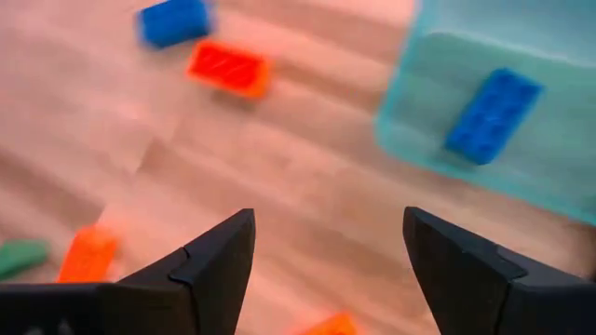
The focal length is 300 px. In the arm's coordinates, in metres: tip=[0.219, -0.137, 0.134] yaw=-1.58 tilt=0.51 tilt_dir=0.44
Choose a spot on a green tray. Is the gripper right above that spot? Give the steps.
Green tray: at (549, 140)
Where the gripper would land: (359, 207)
Gap right in the picture ≈ 0.145 m
Gap up in the picture ≈ 0.051 m
Picture right, in the arm's axes = (cos(yaw), sin(yaw)) = (cos(-1.58), sin(-1.58)) = (-0.009, -1.000)
Picture up, in the arm's axes = (-sin(yaw), cos(yaw)) = (1.000, -0.009)
Move = gap right × picture right + gap up × picture up = 0.145 × (-0.009, -1.000) + 0.051 × (1.000, -0.009) = (0.050, -0.145) m
Goal = tip + move = (0.219, -0.137) + (0.050, -0.145) = (0.269, -0.282) m
Distance to move = √(0.050² + (-0.145)²) = 0.153 m
Lined up (within 0.02 m)? 0.153 ≥ 0.02, so no
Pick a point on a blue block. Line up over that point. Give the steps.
Blue block: at (492, 113)
Where the gripper would land: (359, 207)
Gap right in the picture ≈ 0.097 m
Gap up in the picture ≈ 0.068 m
Picture right, in the arm's axes = (cos(yaw), sin(yaw)) = (cos(-1.58), sin(-1.58)) = (-0.009, -1.000)
Picture up, in the arm's axes = (-sin(yaw), cos(yaw)) = (1.000, -0.009)
Move = gap right × picture right + gap up × picture up = 0.097 × (-0.009, -1.000) + 0.068 × (1.000, -0.009) = (0.067, -0.098) m
Goal = tip + move = (0.219, -0.137) + (0.067, -0.098) = (0.286, -0.235) m
Distance to move = √(0.067² + (-0.098)²) = 0.119 m
Lined up before moving (within 0.02 m)? 0.119 ≥ 0.02, so no
